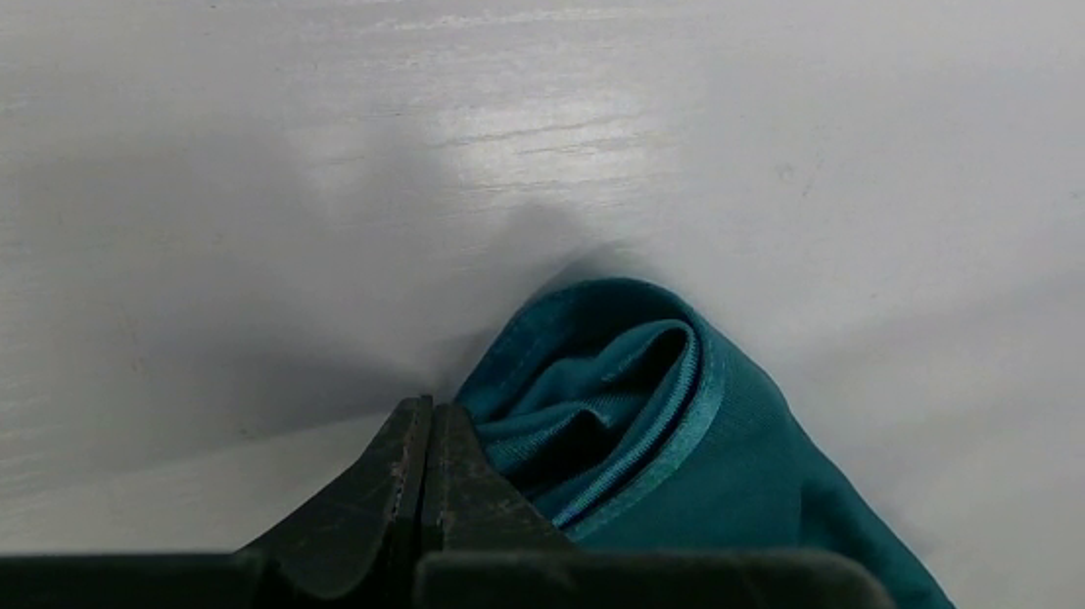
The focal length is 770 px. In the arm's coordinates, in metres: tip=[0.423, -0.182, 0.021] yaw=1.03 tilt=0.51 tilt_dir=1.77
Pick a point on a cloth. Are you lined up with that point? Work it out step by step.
Cloth: pixel (635, 425)
Spot straight below the gripper: (421, 393)
Offset right in the picture ≈ 0.031 m
Offset up in the picture ≈ 0.005 m, after correcting for the viewing angle (in raw pixels, the point is below the landing spot)
Picture right, in the arm's axes = (cos(yaw), sin(yaw)) = (cos(1.03), sin(1.03)) = (0.515, 0.857)
Picture up, in the arm's axes = (-sin(yaw), cos(yaw)) = (-0.857, 0.515)
Move = offset right × picture right + offset up × picture up = 0.031 × (0.515, 0.857) + 0.005 × (-0.857, 0.515) = (0.012, 0.029) m
New position = tip + move = (0.423, -0.182) + (0.012, 0.029) = (0.435, -0.153) m
Length of the move = √(0.012² + 0.029²) = 0.031 m
Lined up (within 0.02 m)? 0.031 ≥ 0.02, so no
